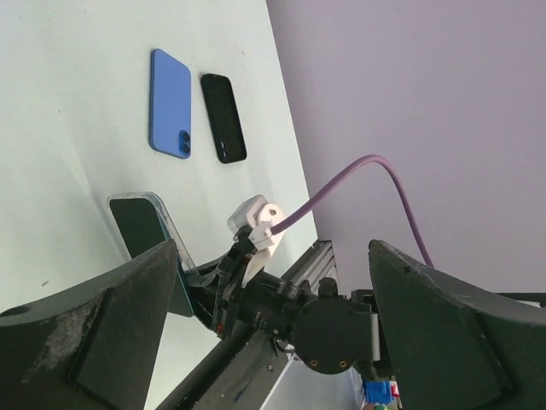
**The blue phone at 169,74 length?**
around 14.7cm

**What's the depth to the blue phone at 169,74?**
around 47.3cm

